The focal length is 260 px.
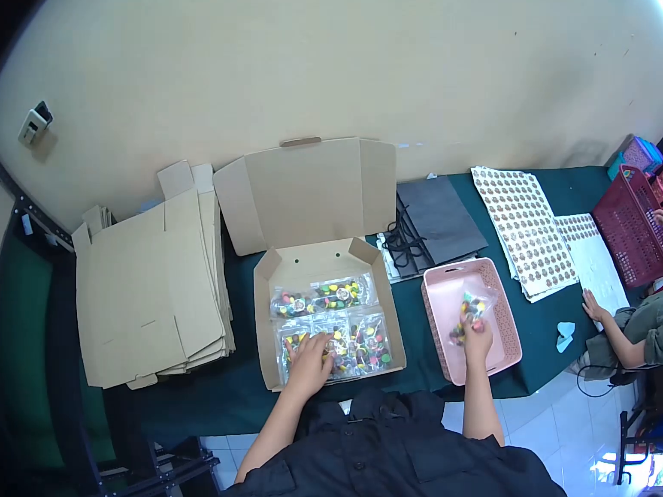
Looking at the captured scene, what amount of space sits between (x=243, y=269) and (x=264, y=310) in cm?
16.3

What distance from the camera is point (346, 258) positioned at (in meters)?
0.771

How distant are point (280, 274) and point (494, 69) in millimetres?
917

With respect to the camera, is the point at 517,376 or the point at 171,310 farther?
the point at 517,376

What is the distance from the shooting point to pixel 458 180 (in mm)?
850

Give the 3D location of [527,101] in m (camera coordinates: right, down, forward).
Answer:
(0.627, -0.501, 0.586)

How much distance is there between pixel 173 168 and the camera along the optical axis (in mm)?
567

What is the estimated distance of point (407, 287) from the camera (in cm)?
71.3

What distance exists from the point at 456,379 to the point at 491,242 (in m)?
0.447

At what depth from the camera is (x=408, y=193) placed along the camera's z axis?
809 millimetres

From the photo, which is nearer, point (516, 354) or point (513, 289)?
point (516, 354)

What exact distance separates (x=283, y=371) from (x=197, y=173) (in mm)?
543

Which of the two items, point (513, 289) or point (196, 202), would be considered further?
point (513, 289)

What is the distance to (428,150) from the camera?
76.9cm

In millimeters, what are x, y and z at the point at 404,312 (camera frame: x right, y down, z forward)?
(197, 176, 691)

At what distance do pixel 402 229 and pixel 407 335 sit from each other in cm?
31.2

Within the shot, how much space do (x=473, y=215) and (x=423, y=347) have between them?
1.523 feet

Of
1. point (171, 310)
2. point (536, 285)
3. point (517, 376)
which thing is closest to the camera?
point (171, 310)

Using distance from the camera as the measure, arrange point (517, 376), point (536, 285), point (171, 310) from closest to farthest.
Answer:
point (171, 310), point (517, 376), point (536, 285)

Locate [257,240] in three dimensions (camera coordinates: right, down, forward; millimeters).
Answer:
(-217, -24, 752)

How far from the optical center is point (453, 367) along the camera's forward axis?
60.1cm

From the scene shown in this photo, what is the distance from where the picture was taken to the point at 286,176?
2.242ft

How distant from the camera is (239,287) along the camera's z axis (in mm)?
738
